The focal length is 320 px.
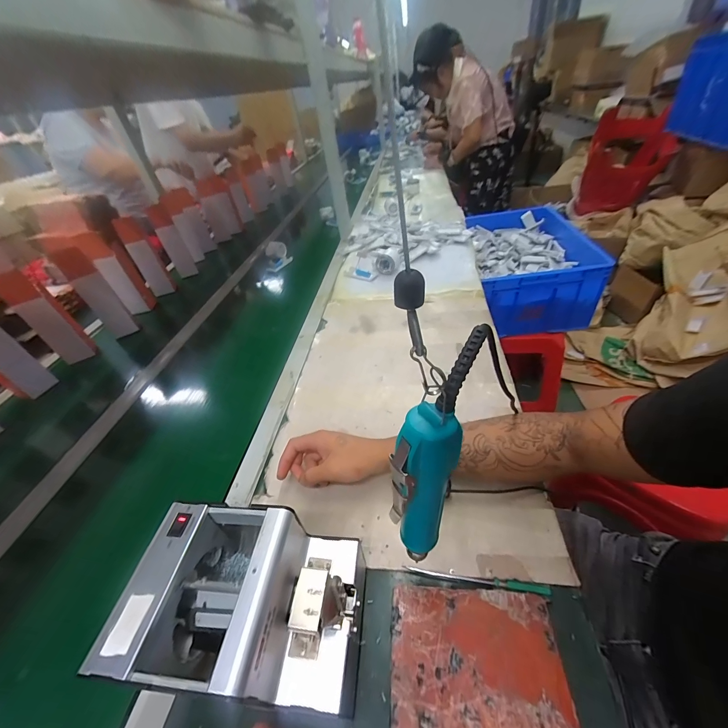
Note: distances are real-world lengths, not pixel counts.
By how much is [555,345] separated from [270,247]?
996 mm

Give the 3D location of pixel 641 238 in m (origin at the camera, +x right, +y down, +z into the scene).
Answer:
(1.340, -0.605, 1.536)

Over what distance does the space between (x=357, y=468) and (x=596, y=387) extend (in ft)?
4.518

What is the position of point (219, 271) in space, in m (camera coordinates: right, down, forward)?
(-0.569, -0.365, 1.253)

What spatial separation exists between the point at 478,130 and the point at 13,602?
216.5 centimetres

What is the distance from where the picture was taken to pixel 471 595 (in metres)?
0.311

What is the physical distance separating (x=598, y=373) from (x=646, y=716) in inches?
51.63

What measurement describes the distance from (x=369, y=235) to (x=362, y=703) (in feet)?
3.380

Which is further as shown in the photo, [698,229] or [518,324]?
[698,229]

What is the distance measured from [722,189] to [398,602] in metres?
2.096

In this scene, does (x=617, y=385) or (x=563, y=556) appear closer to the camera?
(x=563, y=556)

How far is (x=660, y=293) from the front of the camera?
149.8cm

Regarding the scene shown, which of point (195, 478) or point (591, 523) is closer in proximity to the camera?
point (591, 523)

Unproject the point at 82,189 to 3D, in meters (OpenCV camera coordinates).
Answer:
(-1.172, -0.727, 1.325)

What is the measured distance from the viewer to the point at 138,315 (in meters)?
0.901

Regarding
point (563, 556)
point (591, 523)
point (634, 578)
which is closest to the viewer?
point (563, 556)

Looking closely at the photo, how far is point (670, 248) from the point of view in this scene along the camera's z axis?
142.4 cm

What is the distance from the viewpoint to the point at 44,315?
70.8 cm

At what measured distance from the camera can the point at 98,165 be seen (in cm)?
123.6

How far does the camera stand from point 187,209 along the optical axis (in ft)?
3.652

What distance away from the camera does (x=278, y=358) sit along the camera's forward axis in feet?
5.191

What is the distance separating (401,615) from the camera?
30.5cm

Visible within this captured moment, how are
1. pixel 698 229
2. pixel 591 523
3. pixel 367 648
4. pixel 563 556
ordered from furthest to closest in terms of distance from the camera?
pixel 698 229, pixel 591 523, pixel 563 556, pixel 367 648
